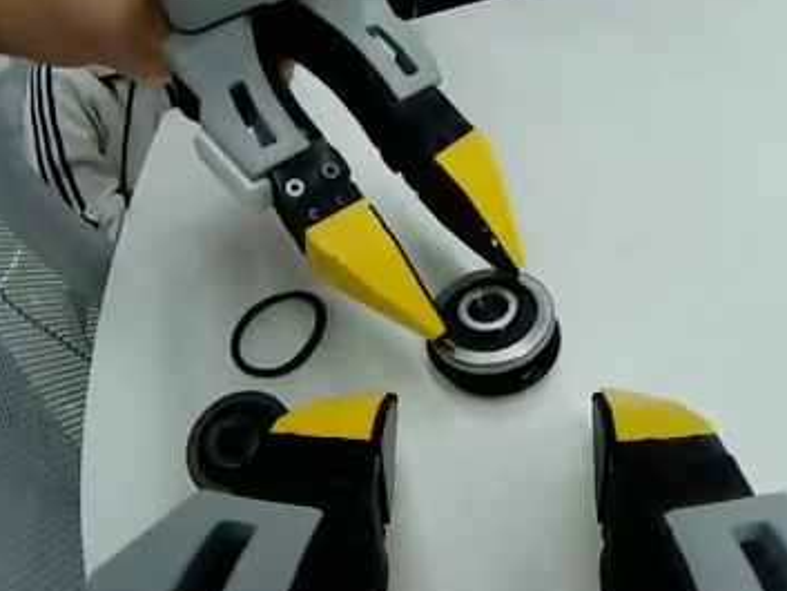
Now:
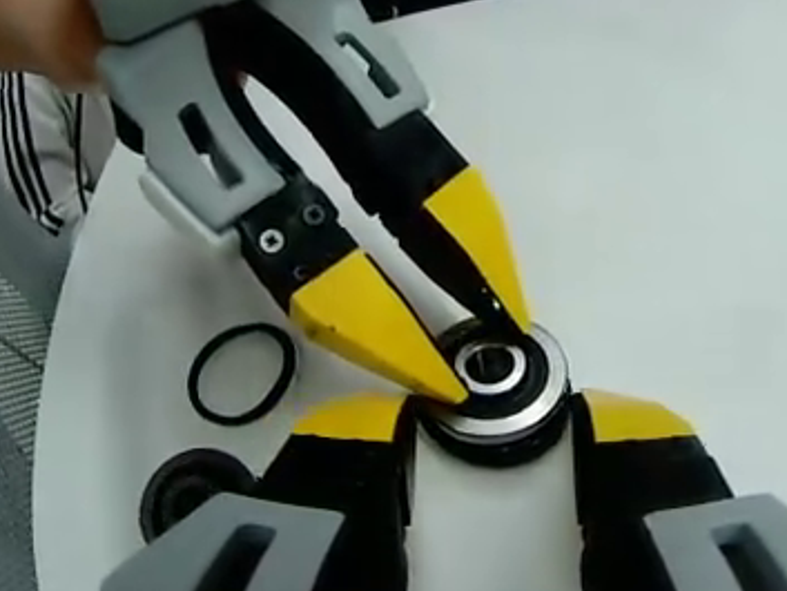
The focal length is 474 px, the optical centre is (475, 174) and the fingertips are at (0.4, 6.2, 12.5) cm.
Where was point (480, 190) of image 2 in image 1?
[483, 149]
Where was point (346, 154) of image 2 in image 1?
[373, 121]
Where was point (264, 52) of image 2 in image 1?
[303, 40]
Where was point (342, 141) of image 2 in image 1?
[369, 110]
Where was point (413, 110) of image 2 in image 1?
[429, 85]
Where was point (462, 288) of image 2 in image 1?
[466, 229]
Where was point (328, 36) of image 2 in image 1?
[360, 27]
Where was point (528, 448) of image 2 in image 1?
[520, 378]
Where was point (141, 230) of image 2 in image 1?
[187, 207]
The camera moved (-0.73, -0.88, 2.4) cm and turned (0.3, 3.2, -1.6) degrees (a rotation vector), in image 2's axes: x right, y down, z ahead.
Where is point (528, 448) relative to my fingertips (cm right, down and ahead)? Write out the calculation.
Same point in image 1: (520, 378)
Lens distortion: too large to triangulate
Estimated depth ≈ 11.0 cm
Right of the camera ≈ 1.4 cm
Down from the camera ≈ 7.2 cm
From the fingertips = (right, down, depth) - fingertips = (1.4, 7.2, 11.0) - (0.4, 6.2, 12.5) = (1.0, 1.0, -1.5) cm
Between the fingers? maybe
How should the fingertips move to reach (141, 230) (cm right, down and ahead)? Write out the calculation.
Same point in image 1: (187, 207)
Lens distortion: too large to triangulate
Estimated depth ≈ 22.4 cm
Right of the camera ≈ -19.4 cm
Down from the camera ≈ 3.2 cm
From the fingertips = (right, down, depth) - fingertips = (-19.4, 3.2, 22.4) - (0.4, 6.2, 12.5) = (-19.8, -3.0, 9.9) cm
Between the fingers? no
